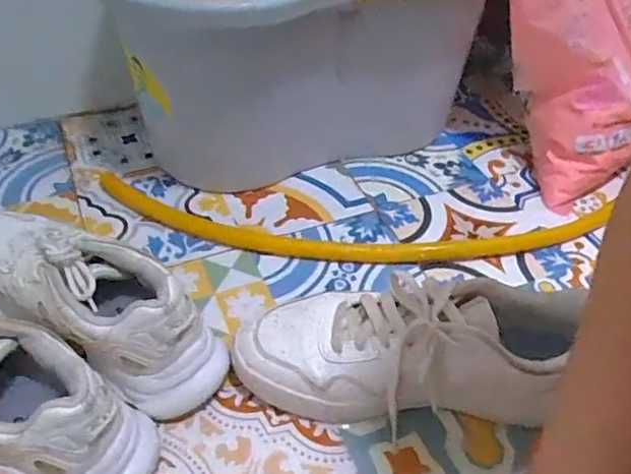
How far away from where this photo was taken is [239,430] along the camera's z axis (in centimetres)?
46.4

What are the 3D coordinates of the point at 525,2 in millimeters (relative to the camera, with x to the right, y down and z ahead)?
(202, -226, 573)

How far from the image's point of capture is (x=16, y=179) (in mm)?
667

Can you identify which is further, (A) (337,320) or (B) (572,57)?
(B) (572,57)

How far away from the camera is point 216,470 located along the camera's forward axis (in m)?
0.44

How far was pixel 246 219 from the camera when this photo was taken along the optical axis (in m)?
0.64

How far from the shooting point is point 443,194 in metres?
0.67

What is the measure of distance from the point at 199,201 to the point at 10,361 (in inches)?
10.98

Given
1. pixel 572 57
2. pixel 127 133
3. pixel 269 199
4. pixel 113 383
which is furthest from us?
pixel 127 133

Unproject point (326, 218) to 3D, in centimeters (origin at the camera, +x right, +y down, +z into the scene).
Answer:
(1.2, -2.0, 63.7)

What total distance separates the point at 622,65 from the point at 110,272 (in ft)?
1.81

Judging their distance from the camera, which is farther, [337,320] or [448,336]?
[337,320]

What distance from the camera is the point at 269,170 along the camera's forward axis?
657mm

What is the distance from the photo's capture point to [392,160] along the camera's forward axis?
71.0 centimetres

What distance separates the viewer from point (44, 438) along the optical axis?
1.204 feet

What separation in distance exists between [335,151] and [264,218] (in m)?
0.12

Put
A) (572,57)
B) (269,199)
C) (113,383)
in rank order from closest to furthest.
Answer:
(113,383)
(572,57)
(269,199)

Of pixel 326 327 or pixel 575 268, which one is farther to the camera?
pixel 575 268

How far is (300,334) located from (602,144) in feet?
1.29

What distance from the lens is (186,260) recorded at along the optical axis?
0.59 metres

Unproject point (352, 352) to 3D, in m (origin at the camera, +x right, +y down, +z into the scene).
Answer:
(0.027, 0.086, 0.440)

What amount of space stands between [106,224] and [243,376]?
0.25 m

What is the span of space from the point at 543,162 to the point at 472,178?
0.08 metres
